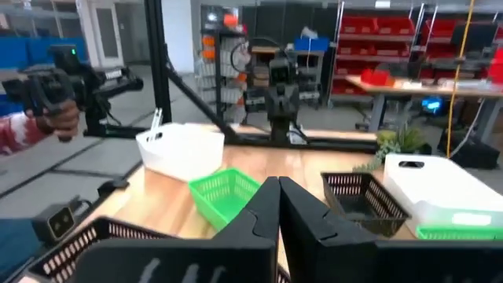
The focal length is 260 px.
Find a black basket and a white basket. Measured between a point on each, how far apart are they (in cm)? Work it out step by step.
Black basket: pixel (360, 200), depth ≈ 51.9 cm
White basket: pixel (182, 156), depth ≈ 54.8 cm
Offset across the image ≈ 37.9 cm
Depth offset = 54.8 - 51.9 = 2.9 cm
Total distance = √(offset across the image² + depth offset²) = √(37.9² + 2.9²) = 38.0 cm
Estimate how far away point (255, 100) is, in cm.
58.3
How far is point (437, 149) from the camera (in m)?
2.636
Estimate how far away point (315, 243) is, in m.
0.061
